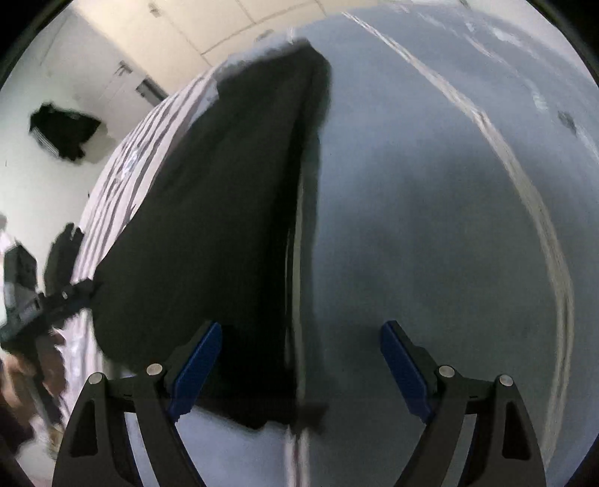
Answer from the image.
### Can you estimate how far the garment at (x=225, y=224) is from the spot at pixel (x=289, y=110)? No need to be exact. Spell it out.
Six inches.

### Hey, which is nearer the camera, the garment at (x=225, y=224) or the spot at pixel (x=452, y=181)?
The spot at pixel (x=452, y=181).

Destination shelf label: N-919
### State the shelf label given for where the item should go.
N-919

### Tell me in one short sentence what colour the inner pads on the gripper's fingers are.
The inner pads on the gripper's fingers are blue.

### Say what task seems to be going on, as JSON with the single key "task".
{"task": "handling a dark garment on a bed, possibly to fold it"}

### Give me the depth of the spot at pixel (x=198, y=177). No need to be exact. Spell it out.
Eight inches.

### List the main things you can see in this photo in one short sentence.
A dark garment on a bed with a blue-grey striped cover, a striped cloth, gripper fingers, a hand holding a device, and pale cupboards or doors behind.

